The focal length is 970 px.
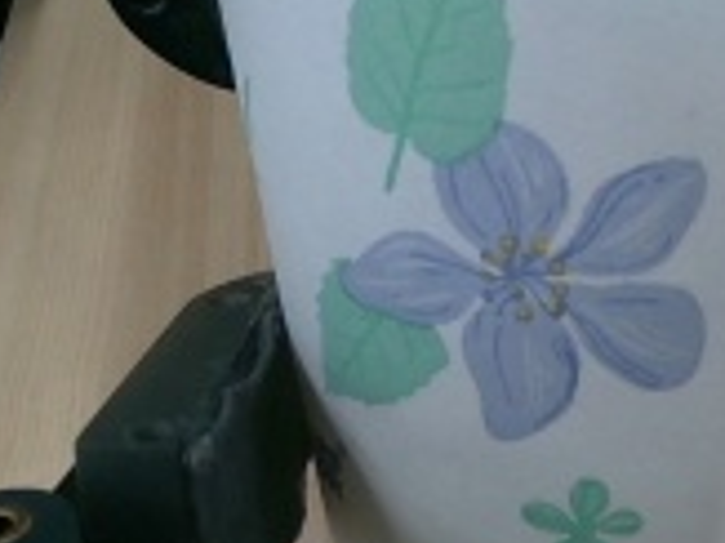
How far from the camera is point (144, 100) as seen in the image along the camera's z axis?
1.031ft

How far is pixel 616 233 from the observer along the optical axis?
0.196ft

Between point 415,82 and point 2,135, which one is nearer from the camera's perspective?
point 415,82

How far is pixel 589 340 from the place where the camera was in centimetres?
6.4

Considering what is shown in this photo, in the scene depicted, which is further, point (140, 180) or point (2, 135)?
point (2, 135)

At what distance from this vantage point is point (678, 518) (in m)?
0.070

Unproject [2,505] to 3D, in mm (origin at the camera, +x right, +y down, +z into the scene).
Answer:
(-25, 17, 72)

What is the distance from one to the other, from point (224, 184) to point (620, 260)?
0.227 m

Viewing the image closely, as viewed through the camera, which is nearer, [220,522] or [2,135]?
[220,522]

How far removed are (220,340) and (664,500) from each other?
0.039 metres

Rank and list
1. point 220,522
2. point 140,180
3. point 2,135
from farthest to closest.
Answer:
point 2,135
point 140,180
point 220,522

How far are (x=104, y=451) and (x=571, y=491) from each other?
0.033 metres

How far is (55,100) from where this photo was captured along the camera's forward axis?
12.89 inches

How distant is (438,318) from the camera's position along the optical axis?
67 millimetres

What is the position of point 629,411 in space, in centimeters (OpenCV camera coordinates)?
(1.9, 1.0, 6.6)

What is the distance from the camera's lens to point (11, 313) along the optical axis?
272 millimetres

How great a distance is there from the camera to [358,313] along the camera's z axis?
0.233 feet

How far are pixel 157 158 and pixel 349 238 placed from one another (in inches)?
9.30

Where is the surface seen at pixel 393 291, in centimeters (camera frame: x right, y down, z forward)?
(0.2, 0.1, 6.8)

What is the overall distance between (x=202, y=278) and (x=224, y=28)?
0.568 feet

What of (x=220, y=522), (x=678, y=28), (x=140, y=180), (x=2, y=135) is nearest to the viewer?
(x=678, y=28)

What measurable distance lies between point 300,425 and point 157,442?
2.3 centimetres

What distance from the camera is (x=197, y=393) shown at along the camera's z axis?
75 millimetres
